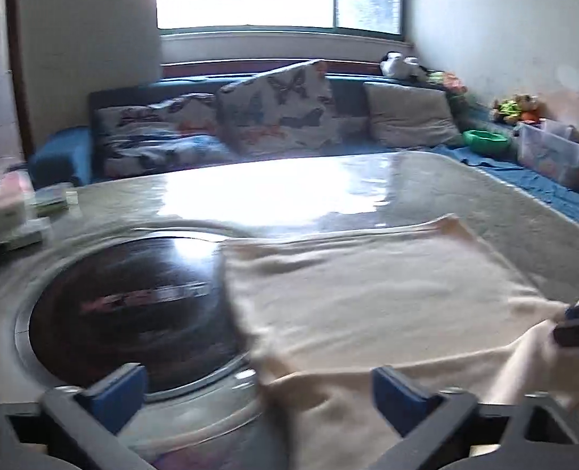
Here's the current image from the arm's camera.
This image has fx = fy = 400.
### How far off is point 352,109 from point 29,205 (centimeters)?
Approx. 211.4 cm.

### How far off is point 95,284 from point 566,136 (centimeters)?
Approx. 222.9 cm.

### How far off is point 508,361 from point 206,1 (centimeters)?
Approx. 299.5 cm.

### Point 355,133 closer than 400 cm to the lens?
Yes.

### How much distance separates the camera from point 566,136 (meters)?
Approx. 1.691 m.

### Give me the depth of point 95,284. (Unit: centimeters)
Approx. 34.3 cm.

